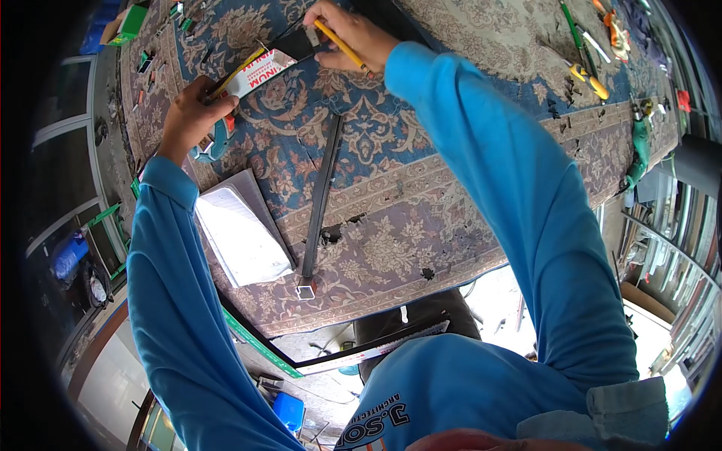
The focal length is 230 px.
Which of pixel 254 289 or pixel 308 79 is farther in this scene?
pixel 254 289

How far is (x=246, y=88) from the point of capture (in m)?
0.240

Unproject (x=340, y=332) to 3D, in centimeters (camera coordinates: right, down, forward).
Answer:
(-29.4, 77.5, 147.3)

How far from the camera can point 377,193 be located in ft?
1.160

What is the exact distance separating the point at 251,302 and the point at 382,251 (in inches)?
12.07

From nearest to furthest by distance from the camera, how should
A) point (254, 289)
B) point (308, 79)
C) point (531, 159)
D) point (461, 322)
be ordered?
point (531, 159), point (308, 79), point (254, 289), point (461, 322)

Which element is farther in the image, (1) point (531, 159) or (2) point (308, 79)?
(2) point (308, 79)

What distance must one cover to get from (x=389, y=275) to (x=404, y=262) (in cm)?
3.9

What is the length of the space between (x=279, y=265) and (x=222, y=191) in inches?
6.38

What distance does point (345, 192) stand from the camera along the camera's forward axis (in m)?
0.349

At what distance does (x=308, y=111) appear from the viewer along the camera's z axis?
29.9 cm

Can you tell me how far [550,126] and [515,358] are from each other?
1.274 feet

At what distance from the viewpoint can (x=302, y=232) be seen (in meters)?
0.366

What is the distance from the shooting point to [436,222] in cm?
37.6

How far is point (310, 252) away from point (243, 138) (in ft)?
0.718

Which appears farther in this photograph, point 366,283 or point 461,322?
point 461,322

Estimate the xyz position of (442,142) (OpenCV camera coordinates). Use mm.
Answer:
(67, -88, 243)

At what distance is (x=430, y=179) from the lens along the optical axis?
34.9 cm

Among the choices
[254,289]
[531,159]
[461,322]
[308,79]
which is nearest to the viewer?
[531,159]

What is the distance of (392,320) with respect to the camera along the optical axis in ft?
2.008

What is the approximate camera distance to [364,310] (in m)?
0.437

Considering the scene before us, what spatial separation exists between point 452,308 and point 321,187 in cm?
41.0

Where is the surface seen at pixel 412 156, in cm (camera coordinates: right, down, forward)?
(4.5, -9.7, 33.5)
